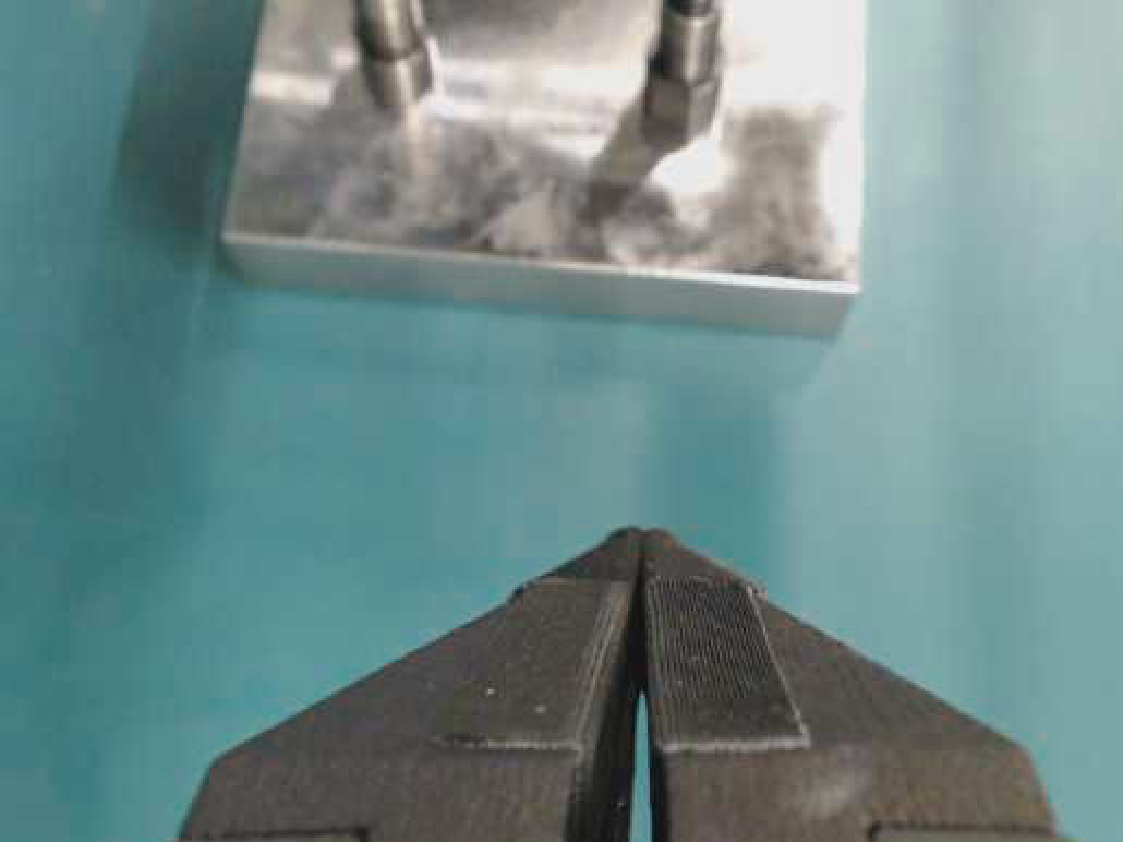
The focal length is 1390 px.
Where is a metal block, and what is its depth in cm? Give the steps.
Position in the image: (515, 186)
Opposite edges: (239, 157), (863, 167)
Size in the image = √((863 − 239)² + (167 − 157)²) = 624 px
Actual size ≈ 14.9 cm
Depth = focal length × actual size ÷ size in the image = 1390 × 14.9 ÷ 624 = 33.2 cm
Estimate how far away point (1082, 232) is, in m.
0.358
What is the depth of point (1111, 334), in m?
0.349
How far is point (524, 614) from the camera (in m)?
0.119
